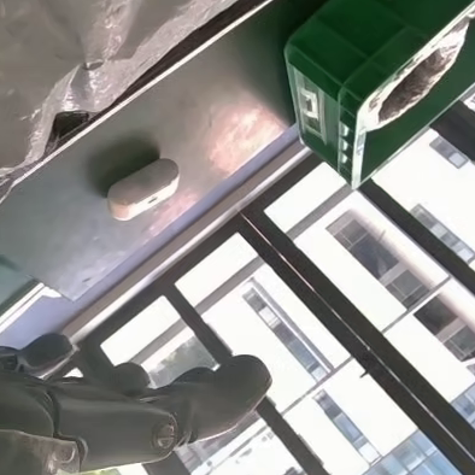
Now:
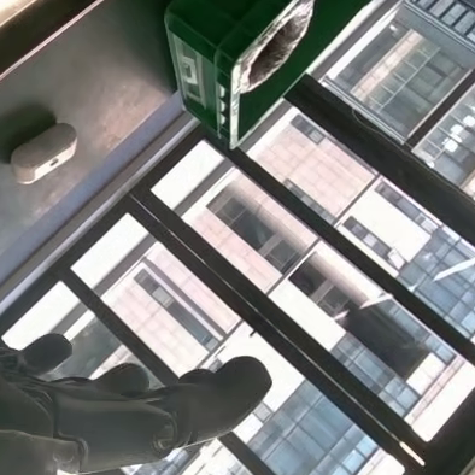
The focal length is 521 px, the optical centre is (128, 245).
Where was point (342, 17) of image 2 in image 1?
out of view
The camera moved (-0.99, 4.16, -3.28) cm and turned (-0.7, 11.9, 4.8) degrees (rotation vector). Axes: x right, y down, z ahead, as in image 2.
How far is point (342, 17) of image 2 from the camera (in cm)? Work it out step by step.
Match in image 1: out of view, so can't triangulate
Depth ≈ 80.1 cm
